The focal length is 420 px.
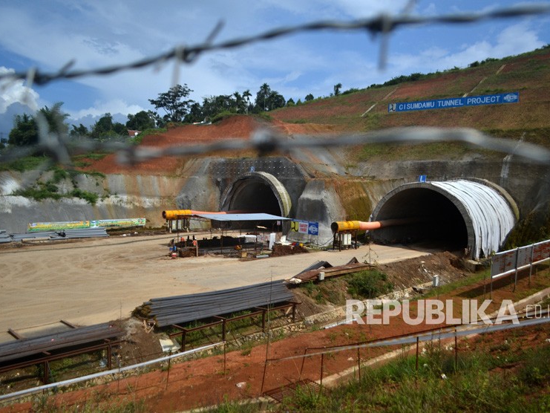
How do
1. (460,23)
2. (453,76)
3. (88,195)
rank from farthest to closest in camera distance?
(453,76)
(88,195)
(460,23)

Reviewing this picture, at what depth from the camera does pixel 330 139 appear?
9.15 ft

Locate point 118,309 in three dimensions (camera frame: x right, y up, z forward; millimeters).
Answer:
(-5015, -3297, 13494)

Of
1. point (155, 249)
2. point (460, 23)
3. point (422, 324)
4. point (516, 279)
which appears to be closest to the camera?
point (460, 23)

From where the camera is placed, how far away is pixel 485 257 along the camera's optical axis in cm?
2175

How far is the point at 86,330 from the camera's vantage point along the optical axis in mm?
10910

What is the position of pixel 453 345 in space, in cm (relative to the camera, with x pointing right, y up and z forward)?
(419, -326, 960)

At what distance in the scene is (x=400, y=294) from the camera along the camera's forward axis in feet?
55.6

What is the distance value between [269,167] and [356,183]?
27.4 feet

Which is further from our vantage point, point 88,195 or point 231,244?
point 88,195

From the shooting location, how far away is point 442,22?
2.22 meters

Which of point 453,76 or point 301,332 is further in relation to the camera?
point 453,76

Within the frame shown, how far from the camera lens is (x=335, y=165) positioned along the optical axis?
38776 mm

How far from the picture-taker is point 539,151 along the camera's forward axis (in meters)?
2.68

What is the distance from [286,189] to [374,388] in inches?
1019

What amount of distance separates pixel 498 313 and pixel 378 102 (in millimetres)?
52789

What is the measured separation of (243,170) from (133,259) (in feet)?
57.1

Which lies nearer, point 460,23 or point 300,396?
point 460,23

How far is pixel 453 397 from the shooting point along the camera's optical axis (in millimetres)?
5898

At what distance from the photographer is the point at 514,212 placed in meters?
24.8

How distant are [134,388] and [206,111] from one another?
52219 mm

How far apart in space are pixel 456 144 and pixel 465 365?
3353 cm

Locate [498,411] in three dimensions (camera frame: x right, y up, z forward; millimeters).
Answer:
(2891, -2645, 5286)
